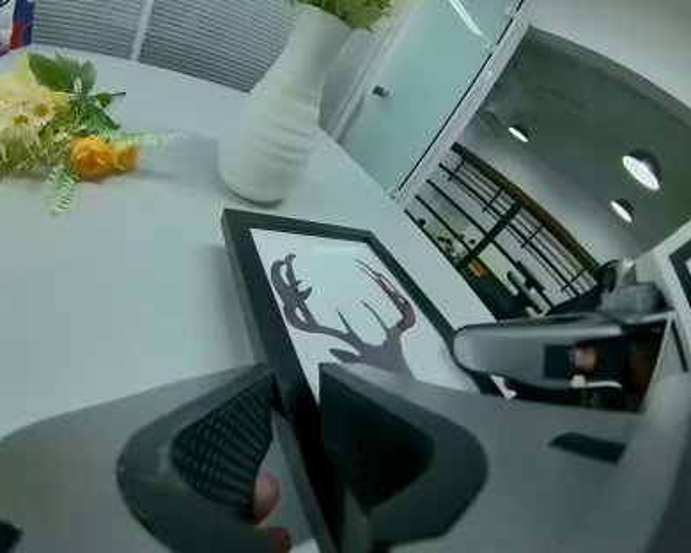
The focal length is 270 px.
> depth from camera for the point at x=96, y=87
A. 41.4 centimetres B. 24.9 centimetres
B
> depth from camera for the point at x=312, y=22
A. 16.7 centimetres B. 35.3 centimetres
A
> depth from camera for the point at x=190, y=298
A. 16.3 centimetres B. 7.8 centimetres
A
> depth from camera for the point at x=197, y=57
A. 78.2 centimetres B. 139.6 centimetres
A
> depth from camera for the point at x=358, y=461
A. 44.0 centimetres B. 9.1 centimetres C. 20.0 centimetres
B
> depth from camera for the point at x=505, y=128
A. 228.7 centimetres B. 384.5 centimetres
B
